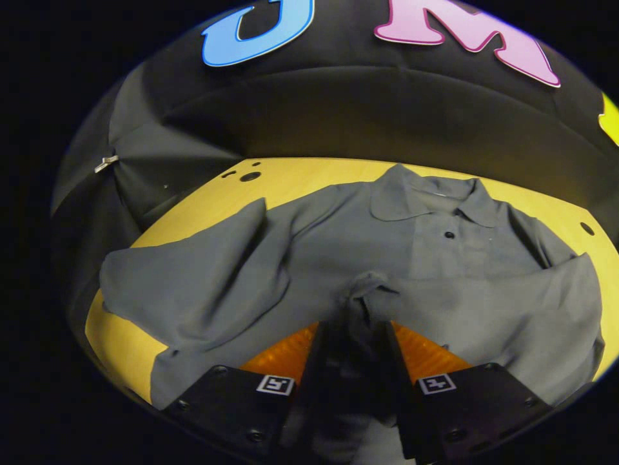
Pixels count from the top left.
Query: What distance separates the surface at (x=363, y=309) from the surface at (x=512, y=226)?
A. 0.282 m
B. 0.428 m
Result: A
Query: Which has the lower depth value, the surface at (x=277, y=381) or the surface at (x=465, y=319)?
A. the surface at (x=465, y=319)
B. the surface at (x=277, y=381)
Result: B
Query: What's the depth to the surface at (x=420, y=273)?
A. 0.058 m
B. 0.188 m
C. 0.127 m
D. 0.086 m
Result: B
